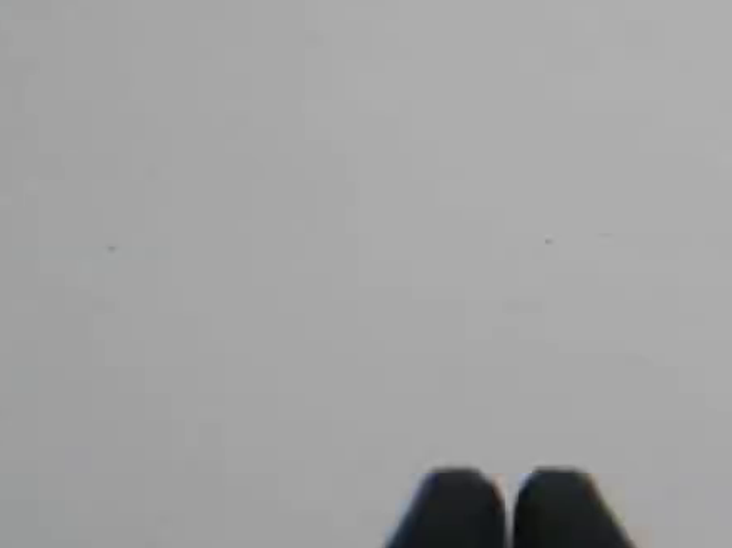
The photo places the spot at pixel 229,402 at a depth of 399 millimetres.
Between the spot at pixel 359,25 and the spot at pixel 641,179, the nearer to the camera turns out to be the spot at pixel 641,179.
The spot at pixel 687,15 lies at roughly 630 millimetres from the camera.
The distance from the camera to the spot at pixel 721,104 is 562 millimetres.
Taking the spot at pixel 524,204 as the reference, the spot at pixel 40,17 is farther away by 80 millimetres.
Taking depth into account, the spot at pixel 687,15 and the spot at pixel 359,25 are 146 millimetres apart.
